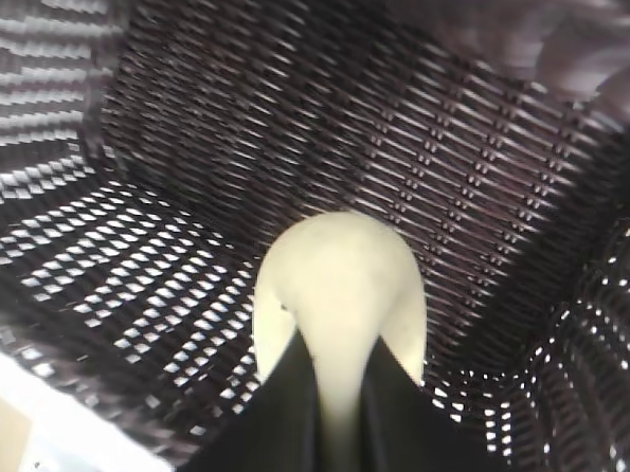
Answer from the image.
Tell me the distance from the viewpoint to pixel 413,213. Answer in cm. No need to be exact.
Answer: Approx. 23 cm.
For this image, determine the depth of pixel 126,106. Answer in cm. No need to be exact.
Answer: Approx. 25 cm.
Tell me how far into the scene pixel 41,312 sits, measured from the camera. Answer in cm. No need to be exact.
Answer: Approx. 21 cm.
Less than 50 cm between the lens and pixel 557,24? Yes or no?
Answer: Yes.
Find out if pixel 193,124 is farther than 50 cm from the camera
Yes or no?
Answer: No.
